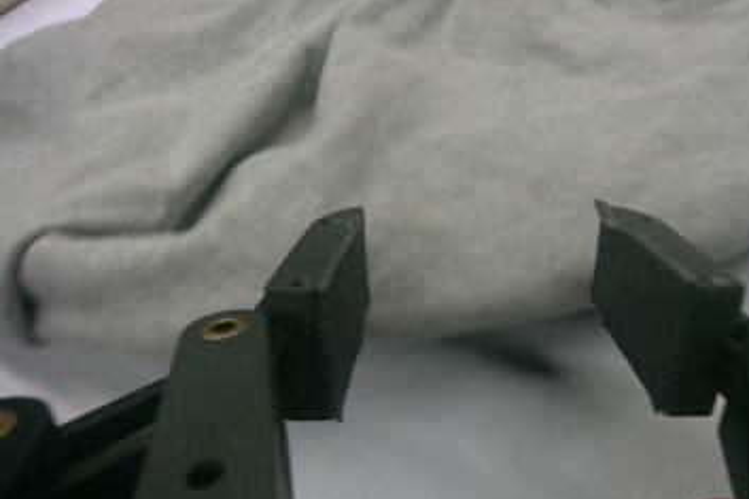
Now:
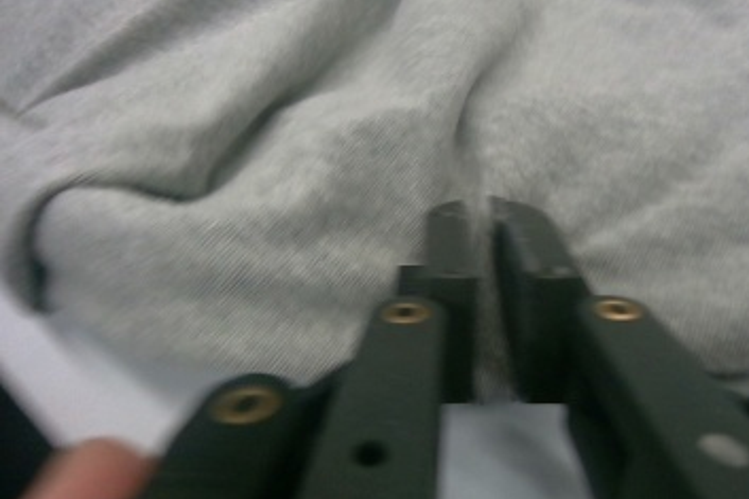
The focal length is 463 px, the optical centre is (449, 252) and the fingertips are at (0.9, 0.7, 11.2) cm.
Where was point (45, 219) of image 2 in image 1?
[27, 264]
